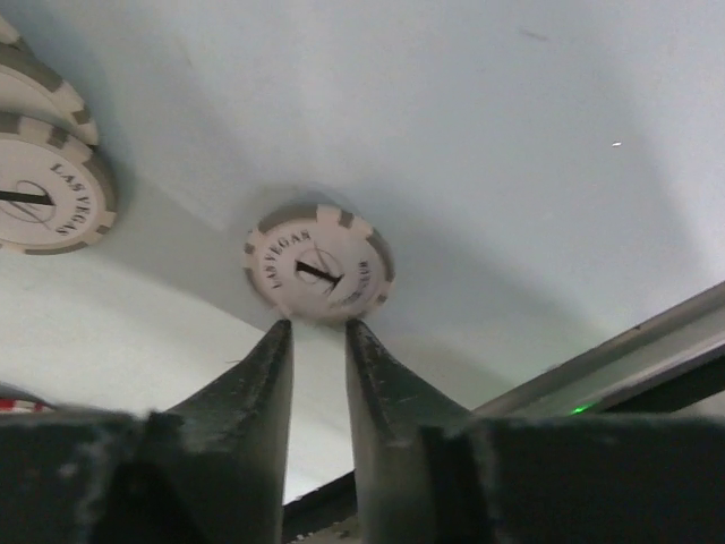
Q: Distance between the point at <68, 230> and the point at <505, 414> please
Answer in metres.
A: 0.162 metres
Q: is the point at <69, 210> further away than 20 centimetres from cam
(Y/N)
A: N
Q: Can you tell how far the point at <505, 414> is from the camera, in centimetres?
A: 19.1 centimetres
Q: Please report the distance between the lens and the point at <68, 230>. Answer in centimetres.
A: 11.2 centimetres
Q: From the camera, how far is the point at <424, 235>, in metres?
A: 0.131 metres
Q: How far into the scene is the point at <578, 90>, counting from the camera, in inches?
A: 4.4 inches
